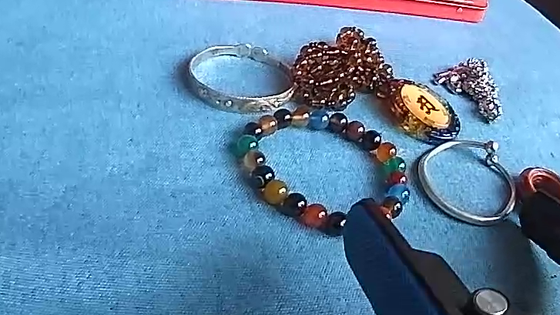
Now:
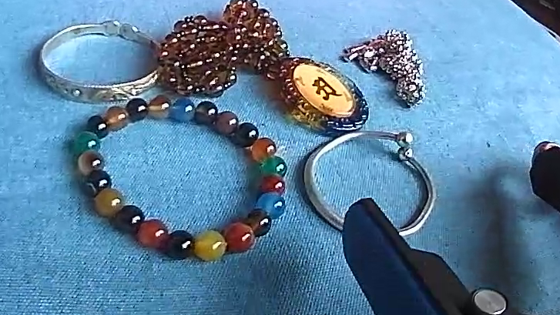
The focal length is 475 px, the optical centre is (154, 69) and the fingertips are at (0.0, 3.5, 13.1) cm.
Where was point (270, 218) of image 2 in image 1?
[401, 204]
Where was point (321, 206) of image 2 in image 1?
[435, 196]
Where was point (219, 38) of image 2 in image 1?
[340, 61]
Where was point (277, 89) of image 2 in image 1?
[388, 105]
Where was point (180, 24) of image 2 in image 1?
[306, 48]
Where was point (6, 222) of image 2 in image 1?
[191, 208]
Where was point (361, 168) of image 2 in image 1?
[458, 169]
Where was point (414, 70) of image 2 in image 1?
[492, 92]
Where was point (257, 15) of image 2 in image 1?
[366, 43]
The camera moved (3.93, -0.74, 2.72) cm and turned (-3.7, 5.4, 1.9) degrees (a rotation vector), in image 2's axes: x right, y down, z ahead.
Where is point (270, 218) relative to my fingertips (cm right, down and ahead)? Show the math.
Match in image 1: (401, 204)
Lens distortion: too large to triangulate
Estimated depth ≈ 12.3 cm
Right of the camera ≈ 3.2 cm
Down from the camera ≈ 4.1 cm
Offset = (right, down, depth) - fingertips = (3.2, 4.1, 12.3) - (0.0, 3.5, 13.1) = (3.2, 0.6, -0.8) cm
Would the fingertips close on that exact spot? maybe
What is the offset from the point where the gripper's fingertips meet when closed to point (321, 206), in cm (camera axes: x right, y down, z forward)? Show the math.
Match in image 1: (435, 196)
Lens distortion: too large to triangulate
Estimated depth ≈ 13.0 cm
Right of the camera ≈ 4.9 cm
Down from the camera ≈ 4.0 cm
Offset = (right, down, depth) - fingertips = (4.9, 4.0, 13.0) - (0.0, 3.5, 13.1) = (4.9, 0.5, -0.1) cm
Would the fingertips close on that exact spot? maybe
